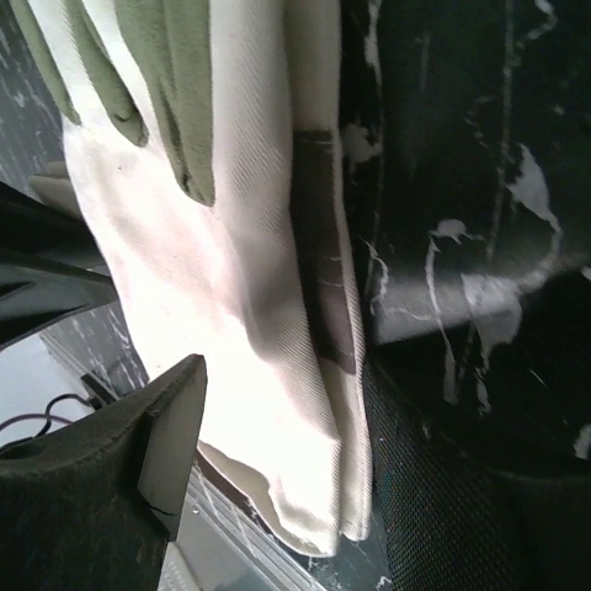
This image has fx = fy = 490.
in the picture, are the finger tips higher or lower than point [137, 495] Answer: Higher.
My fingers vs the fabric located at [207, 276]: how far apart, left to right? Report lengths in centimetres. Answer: left: 2.7
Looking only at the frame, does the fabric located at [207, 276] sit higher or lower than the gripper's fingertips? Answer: Higher.
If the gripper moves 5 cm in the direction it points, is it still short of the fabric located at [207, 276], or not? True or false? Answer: False.
